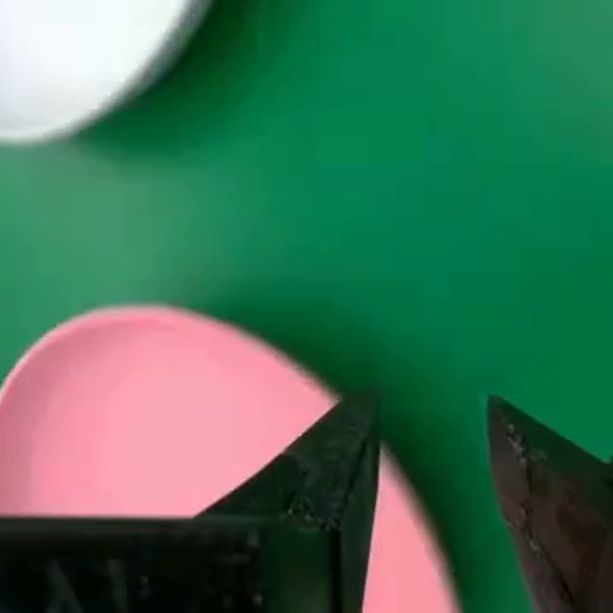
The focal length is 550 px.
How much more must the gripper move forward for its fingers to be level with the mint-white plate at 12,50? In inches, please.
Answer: 5.6
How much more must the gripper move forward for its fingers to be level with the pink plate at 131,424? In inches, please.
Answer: 3.7
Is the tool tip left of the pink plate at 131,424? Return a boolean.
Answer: false
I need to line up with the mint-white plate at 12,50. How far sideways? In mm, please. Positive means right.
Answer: -152
